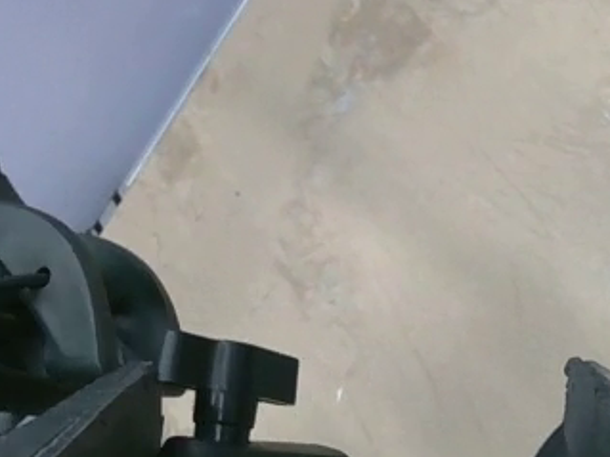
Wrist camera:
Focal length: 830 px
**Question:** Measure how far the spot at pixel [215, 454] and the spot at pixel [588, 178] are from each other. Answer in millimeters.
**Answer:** 262 mm

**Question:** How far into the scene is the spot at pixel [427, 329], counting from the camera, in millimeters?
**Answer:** 391 mm

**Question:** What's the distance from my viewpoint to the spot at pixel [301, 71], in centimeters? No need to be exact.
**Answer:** 53 cm

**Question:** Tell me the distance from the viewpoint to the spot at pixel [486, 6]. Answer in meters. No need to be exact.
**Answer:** 0.43 m

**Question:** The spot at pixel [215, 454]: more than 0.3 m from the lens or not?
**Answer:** no

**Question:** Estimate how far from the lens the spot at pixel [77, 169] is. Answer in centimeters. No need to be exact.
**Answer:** 69 cm

